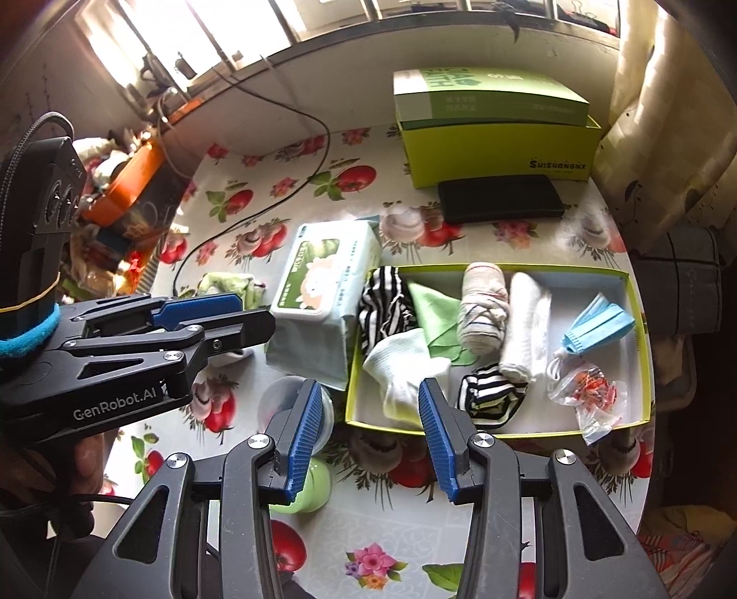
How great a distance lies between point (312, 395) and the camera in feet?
0.353

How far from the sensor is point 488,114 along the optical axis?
9.63 inches

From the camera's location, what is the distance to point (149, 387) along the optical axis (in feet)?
0.233

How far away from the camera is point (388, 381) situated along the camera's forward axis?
226 millimetres

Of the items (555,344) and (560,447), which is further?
(555,344)

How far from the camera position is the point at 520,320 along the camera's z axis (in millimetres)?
216

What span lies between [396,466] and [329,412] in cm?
8.6

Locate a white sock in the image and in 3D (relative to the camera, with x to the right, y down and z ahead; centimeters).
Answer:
[405, 373], at (3.0, 4.9, 22.2)

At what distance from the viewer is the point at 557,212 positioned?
280mm

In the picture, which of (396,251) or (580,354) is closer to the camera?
(580,354)

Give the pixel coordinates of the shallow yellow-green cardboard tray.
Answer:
(612,357)

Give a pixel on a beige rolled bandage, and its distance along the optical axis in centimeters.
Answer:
(483, 309), 21.8 centimeters

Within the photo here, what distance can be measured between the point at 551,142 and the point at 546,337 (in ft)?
0.835

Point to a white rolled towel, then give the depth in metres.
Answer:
(524, 322), 0.215 metres

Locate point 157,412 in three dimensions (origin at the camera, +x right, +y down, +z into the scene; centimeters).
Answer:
(-7.3, 3.5, 7.4)

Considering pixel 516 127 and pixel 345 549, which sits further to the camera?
pixel 516 127

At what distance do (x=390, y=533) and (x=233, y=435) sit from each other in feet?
0.686

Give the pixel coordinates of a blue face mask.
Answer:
(598, 322)

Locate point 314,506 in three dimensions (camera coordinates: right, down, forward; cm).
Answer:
(-4.7, 16.8, 20.3)

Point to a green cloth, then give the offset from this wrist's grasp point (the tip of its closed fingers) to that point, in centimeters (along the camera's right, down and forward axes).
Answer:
(432, 318), offset (5.9, -3.1, 12.9)

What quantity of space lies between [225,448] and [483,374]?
0.300 metres

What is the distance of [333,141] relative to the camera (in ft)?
1.582

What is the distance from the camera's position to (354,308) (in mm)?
253
